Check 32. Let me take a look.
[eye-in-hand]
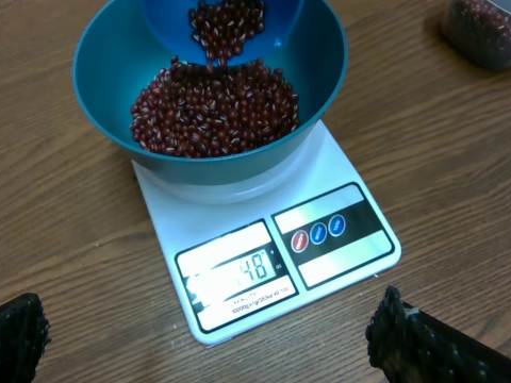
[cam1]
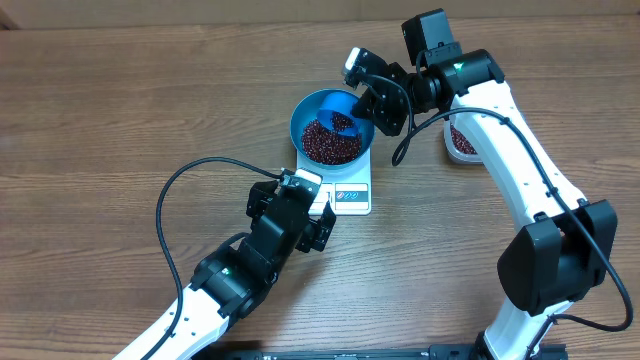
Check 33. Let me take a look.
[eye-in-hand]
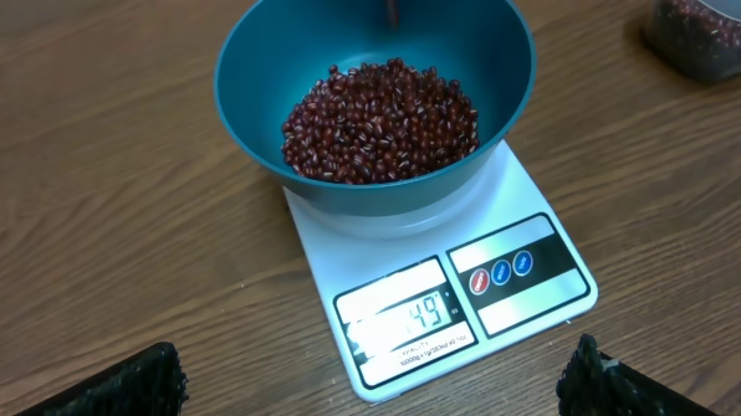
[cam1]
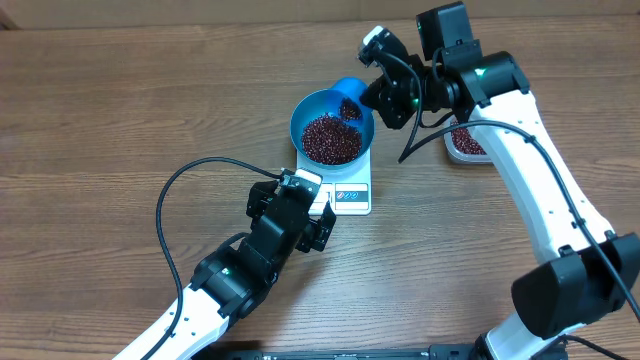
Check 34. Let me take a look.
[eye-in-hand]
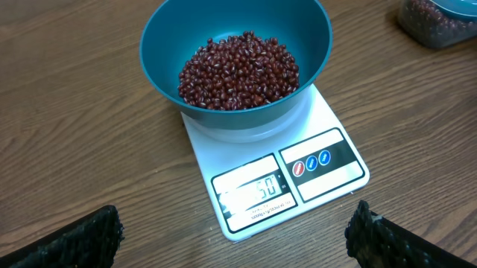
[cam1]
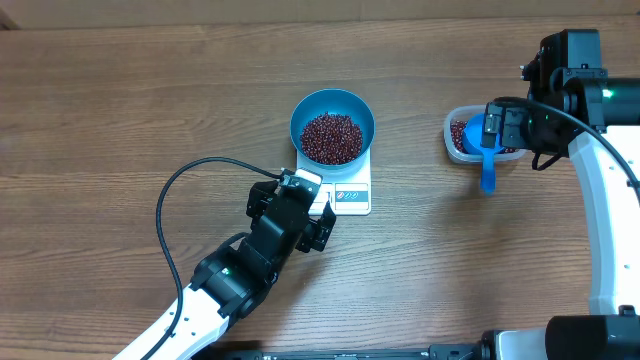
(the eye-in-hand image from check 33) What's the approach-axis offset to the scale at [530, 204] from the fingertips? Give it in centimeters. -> Close to 16.1 cm.
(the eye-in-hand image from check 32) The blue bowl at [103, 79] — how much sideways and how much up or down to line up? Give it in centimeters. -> Roughly 7.7 cm to the left and 3.7 cm up.
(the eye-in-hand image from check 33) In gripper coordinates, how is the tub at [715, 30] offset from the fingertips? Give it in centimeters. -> You'd move 22.7 cm to the right, 7.1 cm up and 23.2 cm forward.
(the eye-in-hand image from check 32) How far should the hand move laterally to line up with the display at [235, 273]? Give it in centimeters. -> Roughly 1.4 cm to the right for the display at [235, 273].
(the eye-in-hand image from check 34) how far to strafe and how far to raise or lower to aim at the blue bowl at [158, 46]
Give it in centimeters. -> Just 7.9 cm to the left and 4.6 cm up.
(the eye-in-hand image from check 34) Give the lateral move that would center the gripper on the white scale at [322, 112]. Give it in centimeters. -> Estimate: 8.9 cm to the right.
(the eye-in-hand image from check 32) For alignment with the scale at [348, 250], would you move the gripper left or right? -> Right, as far as I can tell.
